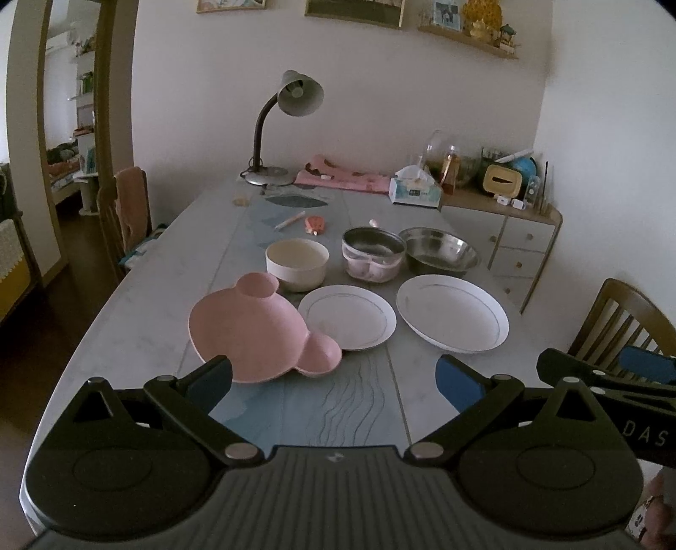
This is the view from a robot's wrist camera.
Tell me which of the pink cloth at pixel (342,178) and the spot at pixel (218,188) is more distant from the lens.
the pink cloth at pixel (342,178)
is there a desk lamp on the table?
Yes, a desk lamp stands at the far end of the table.
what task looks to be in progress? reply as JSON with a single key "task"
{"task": "handling or arranging dishes on a table"}
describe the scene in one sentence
A gripper faces a marble-look table holding plates, bowls and a pink divided dish, with a lamp, a tissue box and a small set of drawers further back.
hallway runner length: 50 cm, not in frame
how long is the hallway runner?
The hallway runner is 50 cm long.
